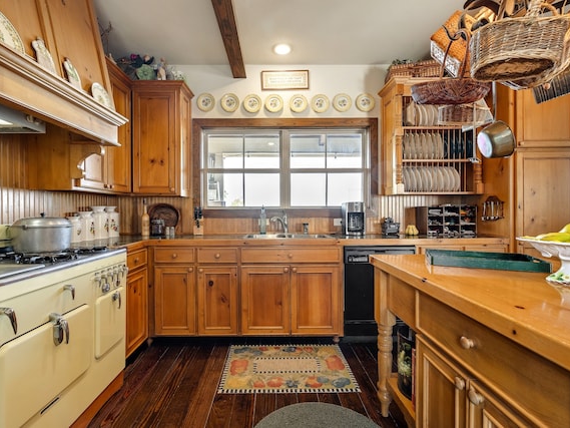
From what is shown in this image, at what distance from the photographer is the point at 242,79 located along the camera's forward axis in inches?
133

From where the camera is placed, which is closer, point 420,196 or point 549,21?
point 549,21

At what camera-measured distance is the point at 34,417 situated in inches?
52.0

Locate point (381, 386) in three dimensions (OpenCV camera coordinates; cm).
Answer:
(54, 96, 174)

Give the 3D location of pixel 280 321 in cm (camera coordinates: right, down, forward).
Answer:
(-4, 95, 276)

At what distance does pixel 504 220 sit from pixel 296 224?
6.39ft

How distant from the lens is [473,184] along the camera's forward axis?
10.1ft

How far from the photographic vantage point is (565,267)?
1.01m

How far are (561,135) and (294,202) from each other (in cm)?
247

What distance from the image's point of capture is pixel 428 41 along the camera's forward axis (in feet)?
9.68

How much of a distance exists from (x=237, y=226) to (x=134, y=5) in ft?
6.92

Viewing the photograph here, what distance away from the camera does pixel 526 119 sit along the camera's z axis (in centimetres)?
267

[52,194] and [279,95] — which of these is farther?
[279,95]

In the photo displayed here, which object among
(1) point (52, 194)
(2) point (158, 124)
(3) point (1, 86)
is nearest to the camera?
(3) point (1, 86)

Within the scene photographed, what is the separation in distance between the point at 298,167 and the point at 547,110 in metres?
2.28

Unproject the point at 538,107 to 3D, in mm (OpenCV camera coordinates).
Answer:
(2173, -910, 2669)

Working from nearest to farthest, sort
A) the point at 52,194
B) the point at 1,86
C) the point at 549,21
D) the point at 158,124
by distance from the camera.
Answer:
1. the point at 549,21
2. the point at 1,86
3. the point at 52,194
4. the point at 158,124

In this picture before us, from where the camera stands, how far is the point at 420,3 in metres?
2.40

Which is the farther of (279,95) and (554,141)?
(279,95)

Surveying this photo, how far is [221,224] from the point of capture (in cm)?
340

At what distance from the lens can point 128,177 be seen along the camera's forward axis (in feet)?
9.75

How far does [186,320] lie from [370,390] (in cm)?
160

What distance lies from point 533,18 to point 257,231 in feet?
9.00
